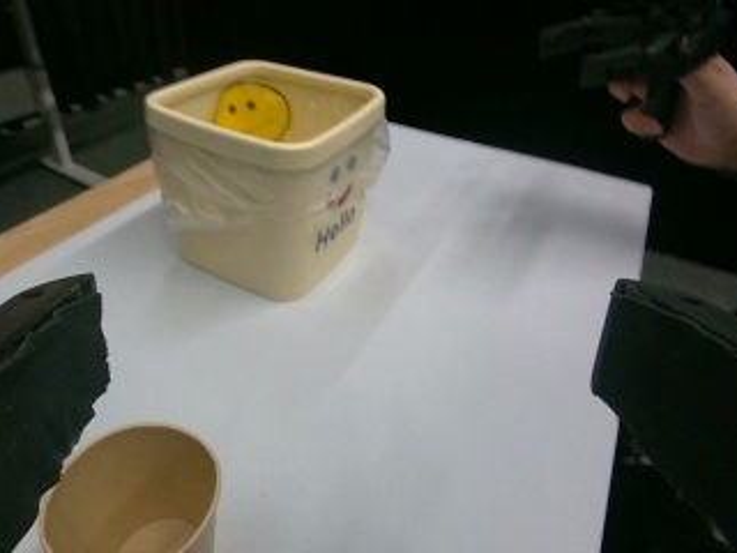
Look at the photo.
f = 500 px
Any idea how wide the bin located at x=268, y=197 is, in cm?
19.1 cm
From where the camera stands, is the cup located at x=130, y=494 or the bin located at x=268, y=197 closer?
the cup
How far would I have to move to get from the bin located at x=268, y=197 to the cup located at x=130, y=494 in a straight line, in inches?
8.5 in
